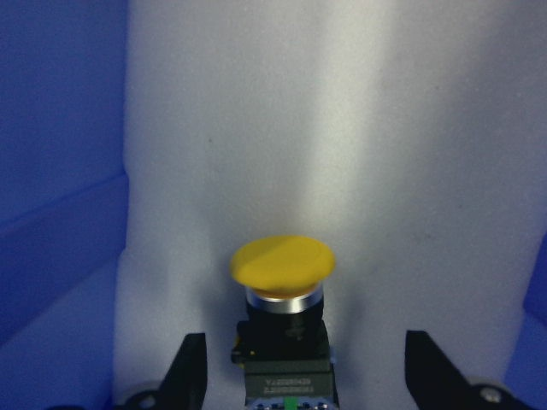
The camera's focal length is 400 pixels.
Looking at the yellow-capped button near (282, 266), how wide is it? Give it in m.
0.039 m
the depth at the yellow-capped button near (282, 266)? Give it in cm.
14.4 cm
